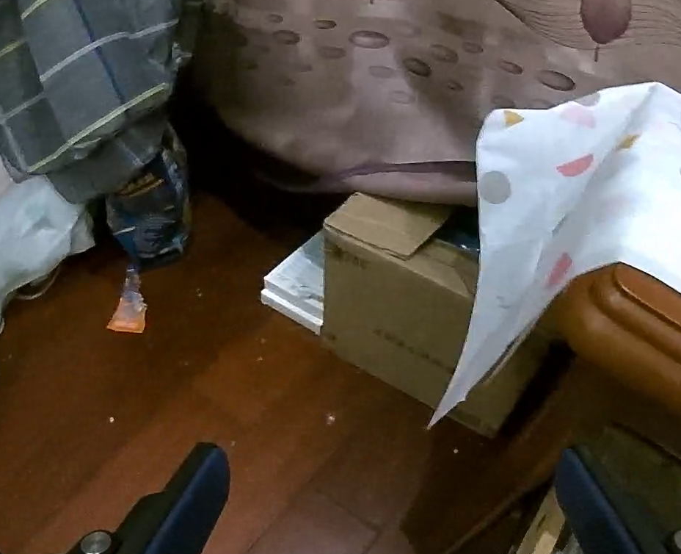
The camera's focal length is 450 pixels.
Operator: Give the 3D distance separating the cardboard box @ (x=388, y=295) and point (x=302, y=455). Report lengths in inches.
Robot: 9.8 inches.
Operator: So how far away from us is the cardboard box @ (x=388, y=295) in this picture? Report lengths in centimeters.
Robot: 54.8 centimeters.
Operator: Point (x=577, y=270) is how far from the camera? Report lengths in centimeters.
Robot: 16.2 centimeters.
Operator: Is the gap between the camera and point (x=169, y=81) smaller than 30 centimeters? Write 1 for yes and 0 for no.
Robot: 0
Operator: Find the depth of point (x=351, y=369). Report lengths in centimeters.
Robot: 68.6 centimeters.
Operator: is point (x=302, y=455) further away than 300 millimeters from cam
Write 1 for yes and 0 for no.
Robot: 1
